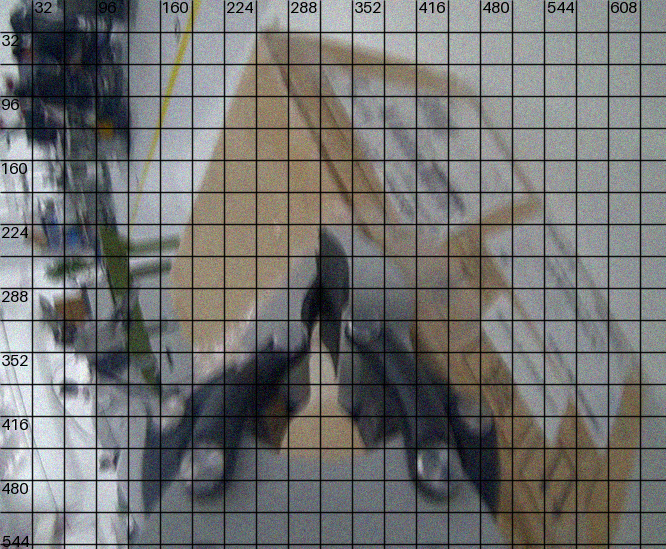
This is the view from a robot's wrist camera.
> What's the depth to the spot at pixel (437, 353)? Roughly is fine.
Around 100 millimetres.
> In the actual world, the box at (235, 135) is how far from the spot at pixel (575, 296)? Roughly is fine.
About 198 millimetres.
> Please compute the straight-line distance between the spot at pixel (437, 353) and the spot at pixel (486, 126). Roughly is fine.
That's roughly 163 millimetres.
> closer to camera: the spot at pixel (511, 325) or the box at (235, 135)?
Should be the spot at pixel (511, 325).
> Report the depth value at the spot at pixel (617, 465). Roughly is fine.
That's 128 millimetres.
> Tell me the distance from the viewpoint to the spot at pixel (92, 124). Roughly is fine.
It's about 3319 millimetres away.
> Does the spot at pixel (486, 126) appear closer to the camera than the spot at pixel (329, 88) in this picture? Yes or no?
no
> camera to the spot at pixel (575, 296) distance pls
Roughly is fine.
The spot at pixel (575, 296) sits about 164 millimetres away.
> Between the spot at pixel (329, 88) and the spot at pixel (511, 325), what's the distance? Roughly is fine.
Roughly 121 millimetres in a straight line.
